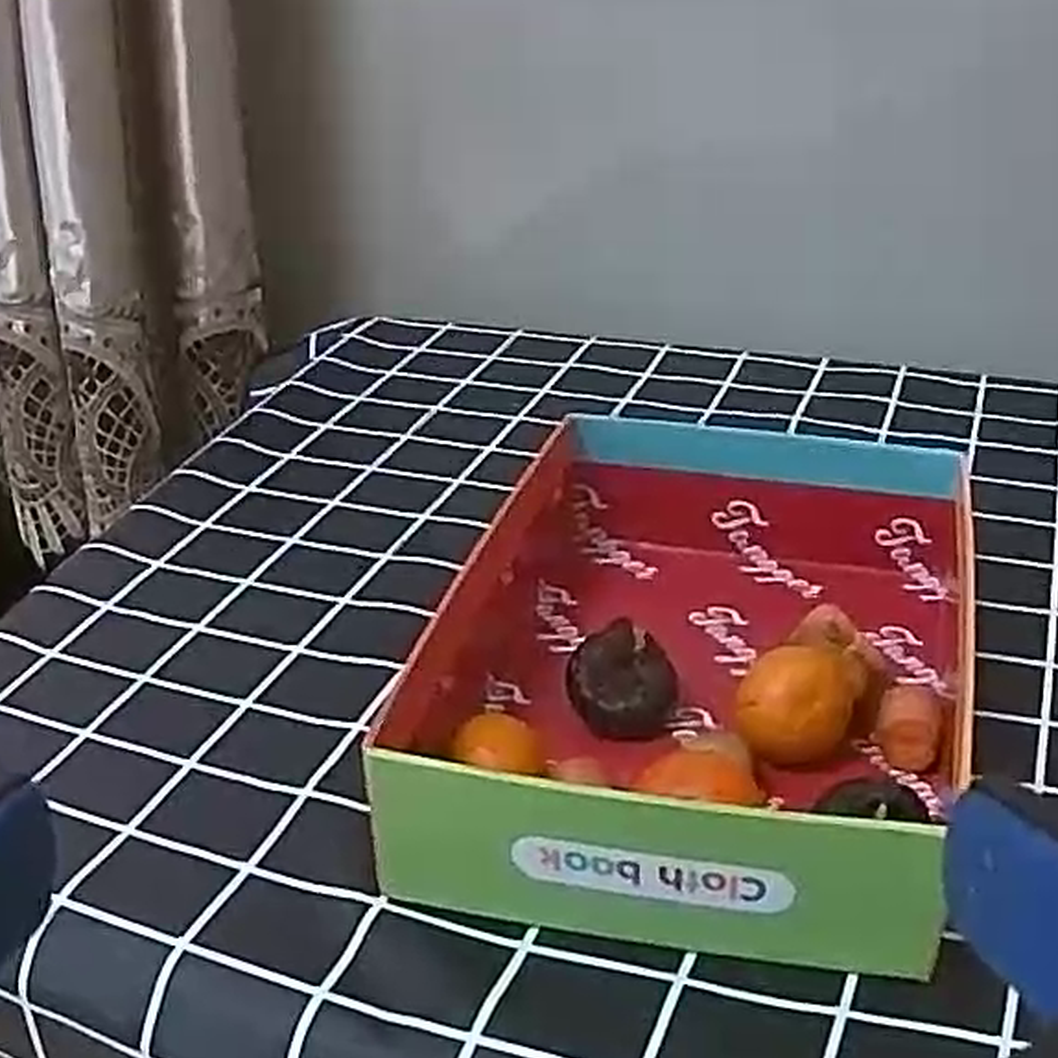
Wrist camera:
- To tow the orange fruit at (800, 690) toward the nearer side edge of the picture, do you pull it left?
- No.
- With the camera looking straight north, which compass direction, west or east, leads from the dark fruit at (627, 690) toward the orange fruit at (800, 690)?
- East.
